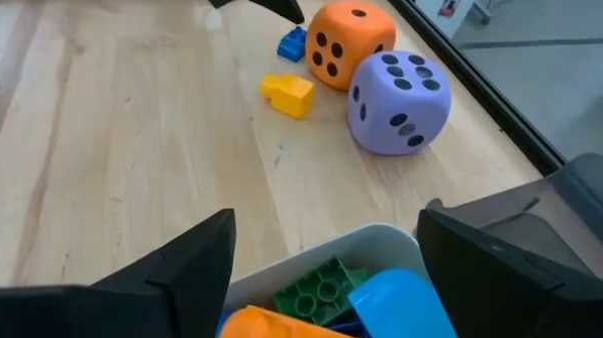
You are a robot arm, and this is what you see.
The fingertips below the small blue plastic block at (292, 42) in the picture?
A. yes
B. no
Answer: A
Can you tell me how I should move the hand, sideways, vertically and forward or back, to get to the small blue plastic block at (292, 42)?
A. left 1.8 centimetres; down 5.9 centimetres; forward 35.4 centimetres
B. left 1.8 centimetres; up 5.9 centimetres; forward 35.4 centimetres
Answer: B
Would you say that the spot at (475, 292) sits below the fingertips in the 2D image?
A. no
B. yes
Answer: B
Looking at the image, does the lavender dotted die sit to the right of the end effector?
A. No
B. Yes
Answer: B
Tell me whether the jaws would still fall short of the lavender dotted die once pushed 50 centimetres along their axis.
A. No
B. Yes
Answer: A
